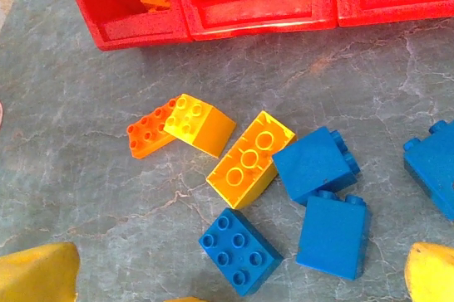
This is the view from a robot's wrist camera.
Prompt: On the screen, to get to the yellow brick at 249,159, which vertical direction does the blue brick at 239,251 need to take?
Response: Up

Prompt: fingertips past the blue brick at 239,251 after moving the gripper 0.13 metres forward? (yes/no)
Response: Yes

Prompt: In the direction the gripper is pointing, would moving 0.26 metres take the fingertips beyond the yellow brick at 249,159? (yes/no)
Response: Yes

